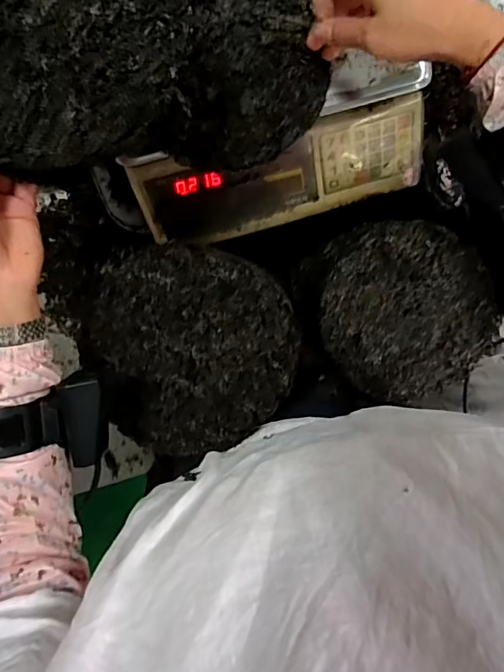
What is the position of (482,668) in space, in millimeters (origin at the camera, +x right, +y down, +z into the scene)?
(88, 125, 180)

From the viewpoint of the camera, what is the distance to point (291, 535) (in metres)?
0.27

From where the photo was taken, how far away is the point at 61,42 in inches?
12.42

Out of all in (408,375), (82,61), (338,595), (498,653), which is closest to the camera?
(498,653)

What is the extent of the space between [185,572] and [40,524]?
0.15 meters

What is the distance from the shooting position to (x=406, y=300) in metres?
0.53

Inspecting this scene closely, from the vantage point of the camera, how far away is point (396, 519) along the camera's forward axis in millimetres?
252

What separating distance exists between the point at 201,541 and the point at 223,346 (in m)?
0.21

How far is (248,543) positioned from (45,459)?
179mm

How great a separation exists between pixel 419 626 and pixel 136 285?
0.36 m

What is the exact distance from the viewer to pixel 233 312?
0.46 metres

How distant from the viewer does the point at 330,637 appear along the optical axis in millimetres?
207

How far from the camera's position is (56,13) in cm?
31.3

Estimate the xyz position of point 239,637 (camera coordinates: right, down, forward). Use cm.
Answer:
(-0.4, 13.8, 23.0)

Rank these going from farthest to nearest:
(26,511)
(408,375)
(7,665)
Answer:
(408,375) > (26,511) > (7,665)

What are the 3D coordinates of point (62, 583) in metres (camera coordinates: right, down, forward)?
(-0.126, 0.166, 0.346)

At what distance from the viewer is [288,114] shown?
1.428 feet

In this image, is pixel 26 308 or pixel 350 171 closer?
pixel 26 308

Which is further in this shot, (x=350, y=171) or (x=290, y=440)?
(x=350, y=171)

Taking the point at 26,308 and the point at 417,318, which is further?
the point at 417,318

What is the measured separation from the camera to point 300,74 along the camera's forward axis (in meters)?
0.43

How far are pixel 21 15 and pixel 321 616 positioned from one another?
399mm

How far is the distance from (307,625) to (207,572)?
6.6cm
